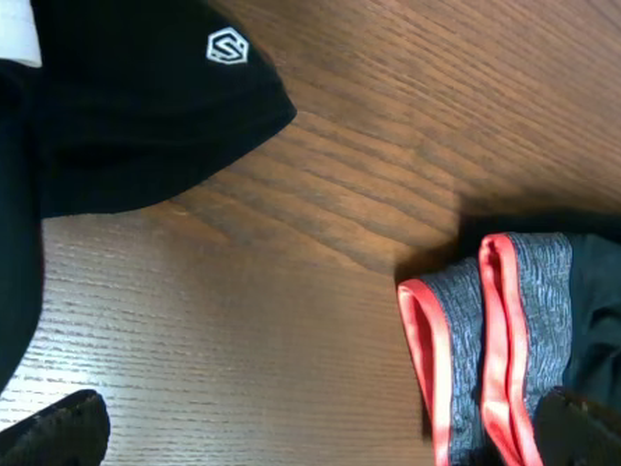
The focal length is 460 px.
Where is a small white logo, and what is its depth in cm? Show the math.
Location: (228, 43)
Edges: (208, 46), (247, 46)
Apparent size = 247 − 208 = 39 px
Physical size ≈ 1.7 cm
Depth = focal length × physical size / apparent size = 460 × 1.7 / 39 = 20.1 cm
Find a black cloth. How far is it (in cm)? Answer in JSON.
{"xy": [88, 134], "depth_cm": 16.8}
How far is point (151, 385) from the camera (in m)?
0.21
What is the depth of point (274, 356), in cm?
23.2
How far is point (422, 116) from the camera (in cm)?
25.1
